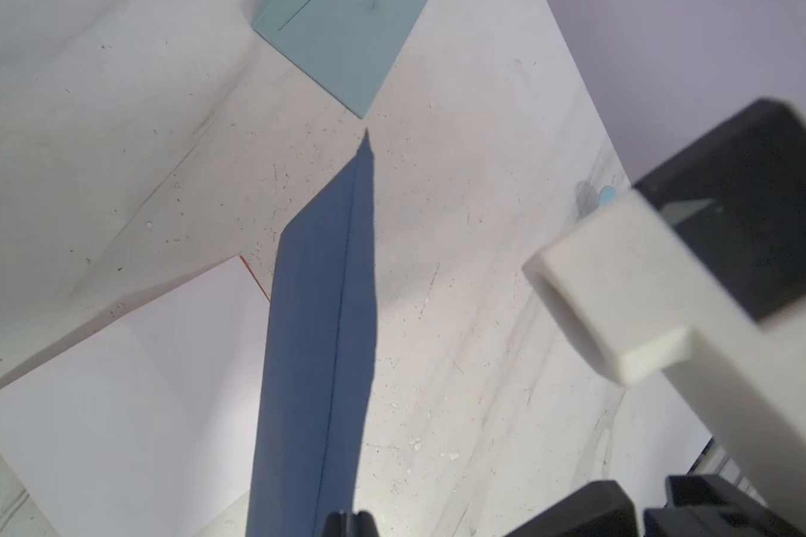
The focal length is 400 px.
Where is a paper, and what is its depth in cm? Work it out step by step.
Pixel: (122, 431)
Opposite edges: (101, 330), (227, 505)
Size in the image = √((227 - 101)² + (505 - 330)²) = 216 px
True size ≈ 12.9 cm
Distance = focal length · true size / size in the image = 400 · 12.9 / 216 = 23.9 cm
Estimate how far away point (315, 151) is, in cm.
32.8
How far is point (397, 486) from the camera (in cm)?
30.4
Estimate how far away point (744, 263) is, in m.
0.068
